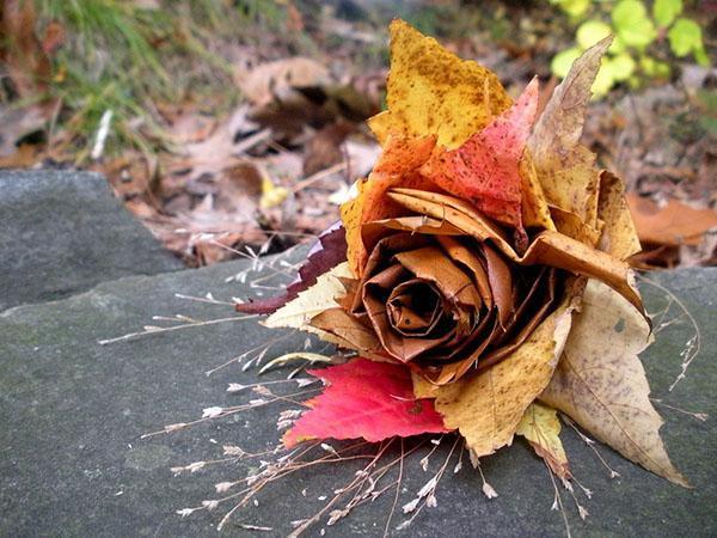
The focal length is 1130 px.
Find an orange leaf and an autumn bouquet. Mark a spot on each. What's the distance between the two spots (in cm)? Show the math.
Orange leaf: pixel (377, 189), depth ≈ 41.5 cm
Autumn bouquet: pixel (478, 275), depth ≈ 40.0 cm
Offset across the image ≈ 4.7 cm
Depth offset = 41.5 - 40.0 = 1.5 cm
Straight-line distance = √(offset across the image² + depth offset²) = √(4.7² + 1.5²) = 4.9 cm
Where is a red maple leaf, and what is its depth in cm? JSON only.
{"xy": [365, 405], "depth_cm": 41.2}
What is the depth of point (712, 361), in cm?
47.7
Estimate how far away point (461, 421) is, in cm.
40.4
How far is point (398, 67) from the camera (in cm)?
43.2
